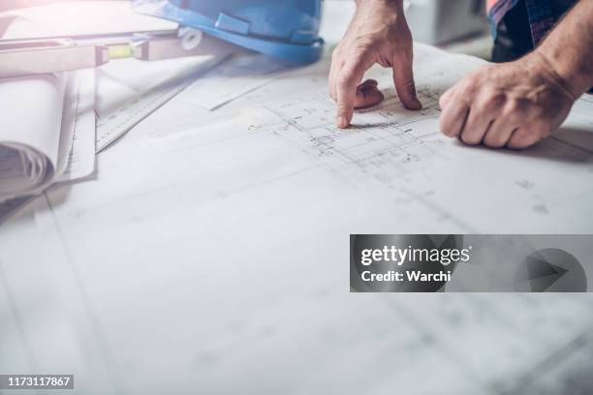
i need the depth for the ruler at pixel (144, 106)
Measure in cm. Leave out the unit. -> 81.1
